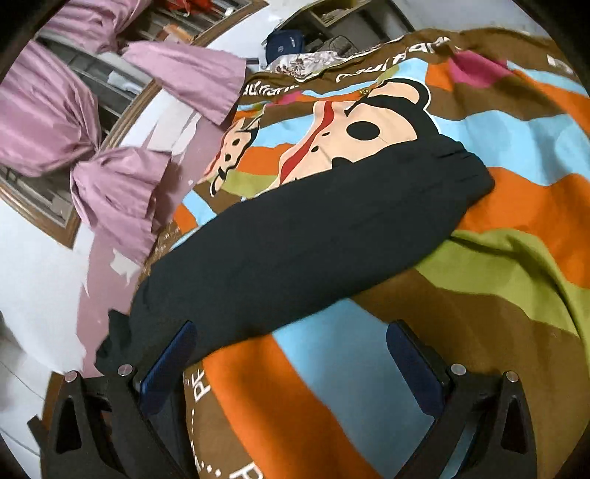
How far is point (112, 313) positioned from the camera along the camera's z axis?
1.280 feet

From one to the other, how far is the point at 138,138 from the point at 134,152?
85 millimetres

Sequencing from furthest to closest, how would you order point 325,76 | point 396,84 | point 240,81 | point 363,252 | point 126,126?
point 240,81 → point 126,126 → point 325,76 → point 396,84 → point 363,252

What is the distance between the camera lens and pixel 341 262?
166mm

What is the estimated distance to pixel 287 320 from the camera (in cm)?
16.8

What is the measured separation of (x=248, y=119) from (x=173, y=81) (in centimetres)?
44.1

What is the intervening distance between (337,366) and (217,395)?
101mm

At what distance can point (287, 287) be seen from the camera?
0.18 meters

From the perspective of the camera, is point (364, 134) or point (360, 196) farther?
point (364, 134)

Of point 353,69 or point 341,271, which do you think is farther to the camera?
point 353,69

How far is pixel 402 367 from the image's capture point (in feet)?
0.27

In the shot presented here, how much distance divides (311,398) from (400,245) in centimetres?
12.2

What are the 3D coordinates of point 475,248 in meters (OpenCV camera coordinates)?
(0.133, 0.004, 0.127)

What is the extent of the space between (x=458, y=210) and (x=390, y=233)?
0.07 m

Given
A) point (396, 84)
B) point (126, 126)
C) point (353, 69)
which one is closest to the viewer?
point (396, 84)

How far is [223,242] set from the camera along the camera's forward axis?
0.768 ft

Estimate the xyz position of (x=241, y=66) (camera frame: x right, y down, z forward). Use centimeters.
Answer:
(-25.2, -85.4, 84.5)

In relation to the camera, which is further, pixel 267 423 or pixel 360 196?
pixel 360 196

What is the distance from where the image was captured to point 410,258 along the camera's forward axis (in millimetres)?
149

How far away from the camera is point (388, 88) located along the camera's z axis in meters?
0.29

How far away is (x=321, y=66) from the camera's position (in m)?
0.66

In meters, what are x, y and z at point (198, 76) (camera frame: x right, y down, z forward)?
(-0.426, -0.750, 0.756)

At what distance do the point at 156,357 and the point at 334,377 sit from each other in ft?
0.33
